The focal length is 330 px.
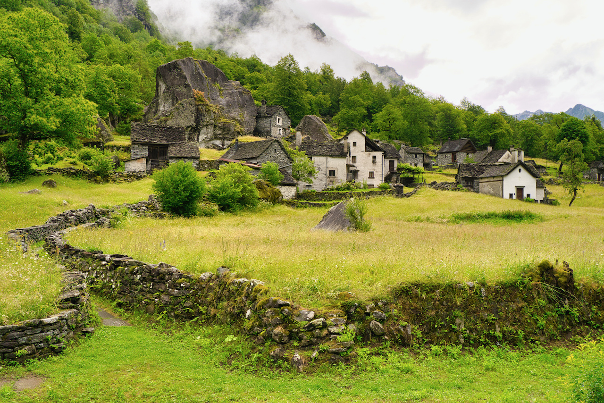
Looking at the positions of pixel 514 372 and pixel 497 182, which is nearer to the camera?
pixel 514 372

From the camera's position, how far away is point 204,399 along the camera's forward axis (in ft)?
19.2

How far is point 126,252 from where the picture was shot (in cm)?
1273

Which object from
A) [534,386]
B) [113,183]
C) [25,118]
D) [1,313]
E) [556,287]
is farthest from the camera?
[113,183]

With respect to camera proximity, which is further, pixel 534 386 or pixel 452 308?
pixel 452 308

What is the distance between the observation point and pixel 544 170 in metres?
76.6

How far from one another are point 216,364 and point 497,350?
6.25m

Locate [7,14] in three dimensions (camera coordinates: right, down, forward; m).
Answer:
(-25.81, -16.41, 29.16)

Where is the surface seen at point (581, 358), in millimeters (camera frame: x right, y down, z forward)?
(5487, 3089, 6523)

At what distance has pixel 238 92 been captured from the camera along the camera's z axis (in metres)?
77.4

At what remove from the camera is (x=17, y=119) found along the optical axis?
27391mm

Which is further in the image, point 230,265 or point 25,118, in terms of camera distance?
point 25,118

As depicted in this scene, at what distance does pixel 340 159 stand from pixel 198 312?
47577mm

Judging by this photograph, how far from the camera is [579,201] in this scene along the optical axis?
48.7m

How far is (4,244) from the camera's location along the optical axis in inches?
516

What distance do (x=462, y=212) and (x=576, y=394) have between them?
3286 centimetres

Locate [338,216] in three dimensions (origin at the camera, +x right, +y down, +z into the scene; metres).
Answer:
(2.42, 1.00, 22.25)

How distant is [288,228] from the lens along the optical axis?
2255cm

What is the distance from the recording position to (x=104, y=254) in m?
12.3

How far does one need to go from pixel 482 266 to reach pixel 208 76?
2962 inches

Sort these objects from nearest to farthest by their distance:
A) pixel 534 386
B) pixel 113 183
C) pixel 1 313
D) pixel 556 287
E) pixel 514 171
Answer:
pixel 534 386, pixel 1 313, pixel 556 287, pixel 113 183, pixel 514 171

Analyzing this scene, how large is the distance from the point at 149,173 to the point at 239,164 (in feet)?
56.3

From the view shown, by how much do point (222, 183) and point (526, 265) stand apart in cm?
2689
